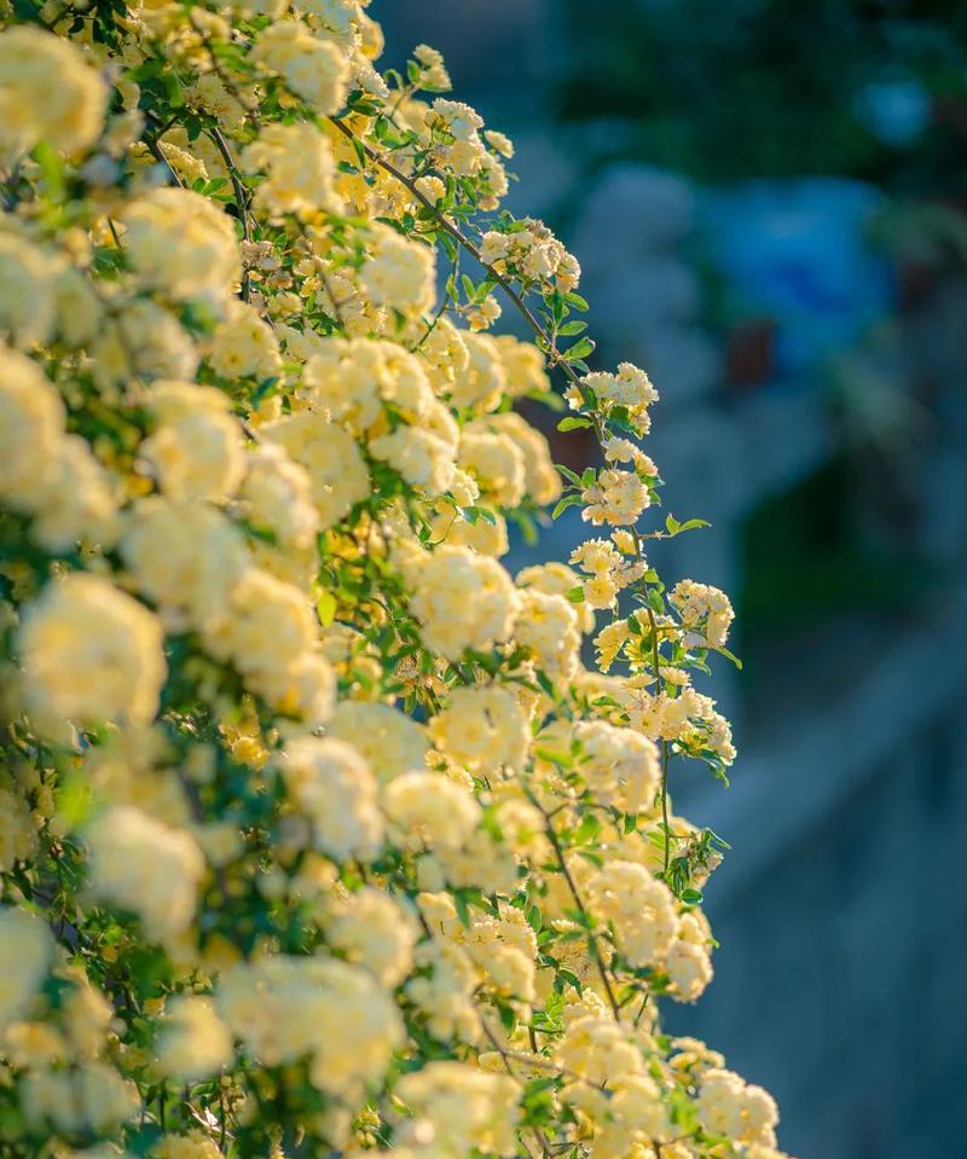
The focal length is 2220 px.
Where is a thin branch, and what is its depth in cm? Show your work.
Location: (467, 245)
Edges: (336, 117), (578, 386)
Apparent size = √((578 - 336)² + (386 - 117)²) = 362 px
Real size ≈ 22.0 cm
Depth = focal length × real size / apparent size = 2220 × 22.0 / 362 = 134.9 cm
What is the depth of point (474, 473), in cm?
129.8
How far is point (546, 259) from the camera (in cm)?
135.7
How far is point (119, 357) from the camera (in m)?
1.145
